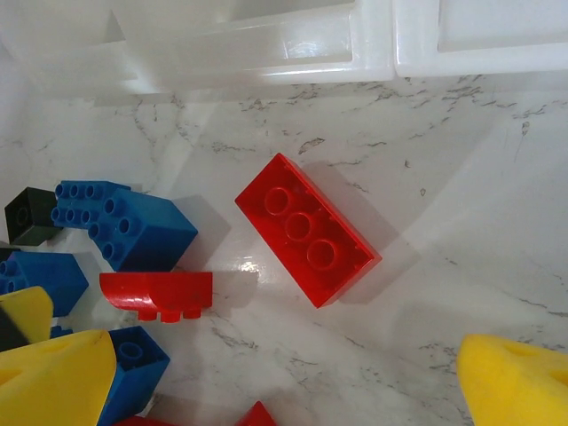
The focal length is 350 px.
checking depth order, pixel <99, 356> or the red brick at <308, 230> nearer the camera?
pixel <99, 356>
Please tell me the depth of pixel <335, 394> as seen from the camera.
approx. 15.6 centimetres
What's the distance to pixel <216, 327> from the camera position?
approx. 18.9 centimetres
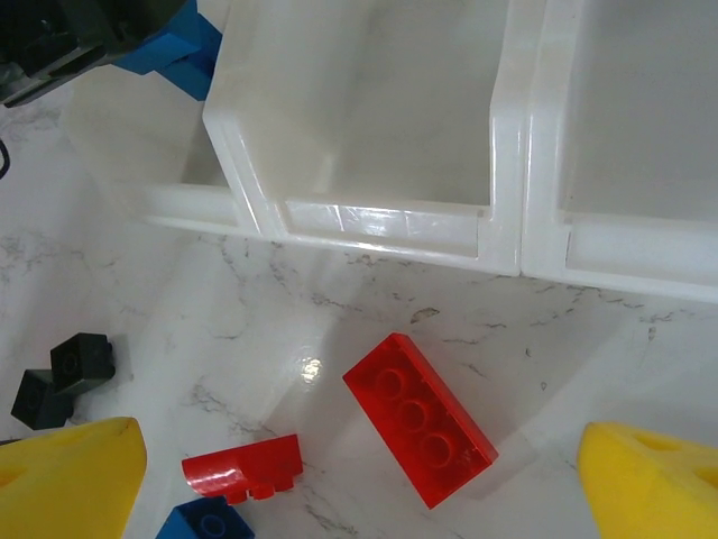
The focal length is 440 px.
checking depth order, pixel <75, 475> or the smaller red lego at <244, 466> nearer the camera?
pixel <75, 475>
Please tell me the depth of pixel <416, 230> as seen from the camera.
approx. 17.7 centimetres
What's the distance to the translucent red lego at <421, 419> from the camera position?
approx. 18.2 centimetres
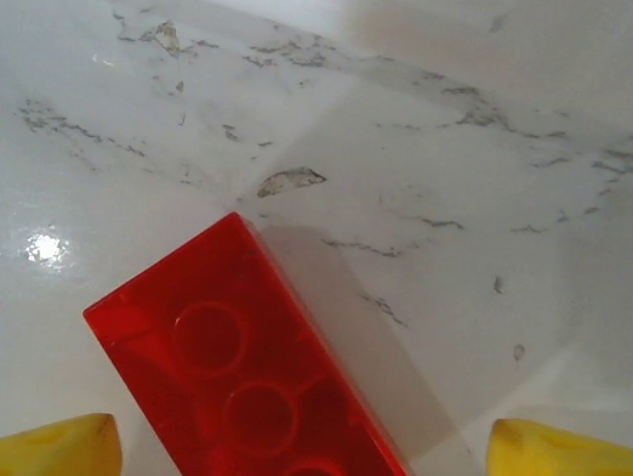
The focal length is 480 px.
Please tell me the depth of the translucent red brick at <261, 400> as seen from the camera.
approx. 8.1 centimetres
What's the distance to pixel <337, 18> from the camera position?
approx. 8.0 centimetres
